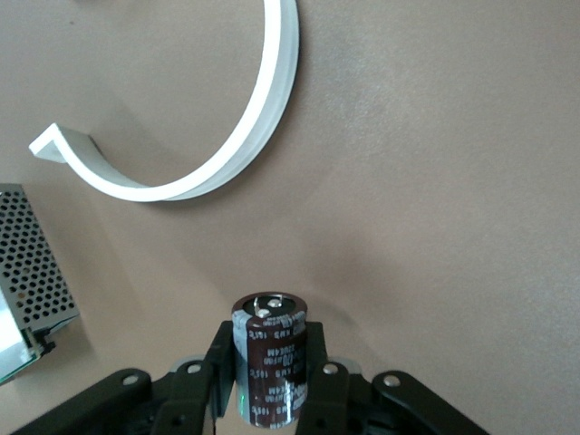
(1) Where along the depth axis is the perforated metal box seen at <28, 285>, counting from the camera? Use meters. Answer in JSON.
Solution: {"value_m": 0.227}
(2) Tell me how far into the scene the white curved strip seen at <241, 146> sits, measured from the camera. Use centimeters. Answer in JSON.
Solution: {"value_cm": 16.6}
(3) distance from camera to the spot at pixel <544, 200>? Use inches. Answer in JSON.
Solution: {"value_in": 5.7}
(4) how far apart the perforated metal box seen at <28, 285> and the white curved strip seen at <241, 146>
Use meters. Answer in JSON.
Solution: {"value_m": 0.178}
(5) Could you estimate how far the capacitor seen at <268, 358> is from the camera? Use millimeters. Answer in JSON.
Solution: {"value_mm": 126}
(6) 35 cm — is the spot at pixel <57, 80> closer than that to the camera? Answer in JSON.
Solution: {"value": true}
